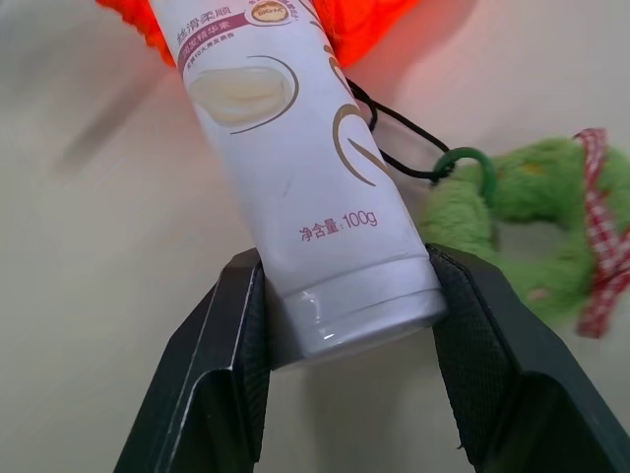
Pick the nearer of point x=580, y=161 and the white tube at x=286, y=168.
Of point x=580, y=161 and the white tube at x=286, y=168, the shallower in depth is the white tube at x=286, y=168.
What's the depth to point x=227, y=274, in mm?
Relative to the camera, point x=227, y=274 sits at a depth of 79 millimetres.
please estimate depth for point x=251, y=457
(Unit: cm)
The camera sees point x=251, y=457 at a depth of 6.9 centimetres.
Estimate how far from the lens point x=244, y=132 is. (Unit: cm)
The depth of point x=244, y=132 is 9.2 centimetres.
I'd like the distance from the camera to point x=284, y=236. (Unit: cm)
Relative to the camera, point x=284, y=236 sits at a depth of 8.2 centimetres.
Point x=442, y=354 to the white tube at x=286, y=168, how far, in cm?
As the crow flies, point x=442, y=354 to the white tube at x=286, y=168 is 5.2 centimetres.
